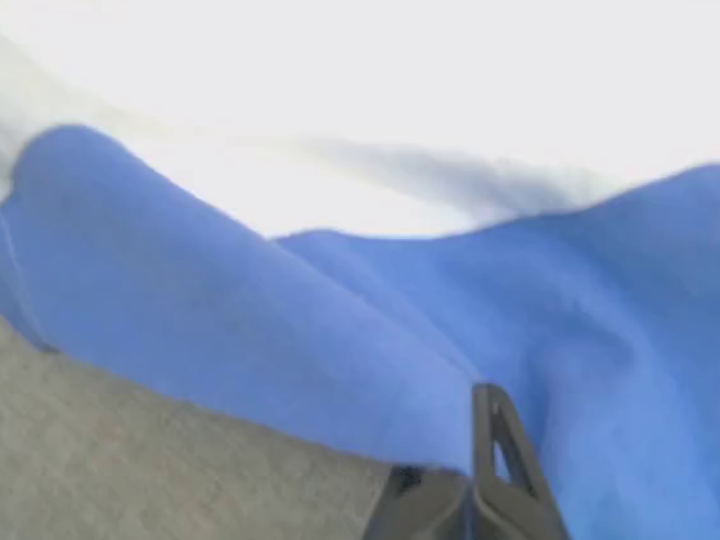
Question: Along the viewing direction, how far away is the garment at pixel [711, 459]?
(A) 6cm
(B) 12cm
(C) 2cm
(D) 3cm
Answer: (B) 12cm

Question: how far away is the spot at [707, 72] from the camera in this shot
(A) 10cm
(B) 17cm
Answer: (B) 17cm

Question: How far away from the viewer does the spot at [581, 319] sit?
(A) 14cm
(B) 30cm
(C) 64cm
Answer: (A) 14cm

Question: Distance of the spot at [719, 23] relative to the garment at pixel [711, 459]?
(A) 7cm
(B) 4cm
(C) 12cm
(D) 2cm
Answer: (C) 12cm

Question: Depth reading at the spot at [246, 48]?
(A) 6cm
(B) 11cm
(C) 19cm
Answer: (C) 19cm

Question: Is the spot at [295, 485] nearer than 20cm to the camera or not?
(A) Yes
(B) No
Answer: (A) Yes

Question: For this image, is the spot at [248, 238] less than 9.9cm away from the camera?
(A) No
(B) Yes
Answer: (A) No

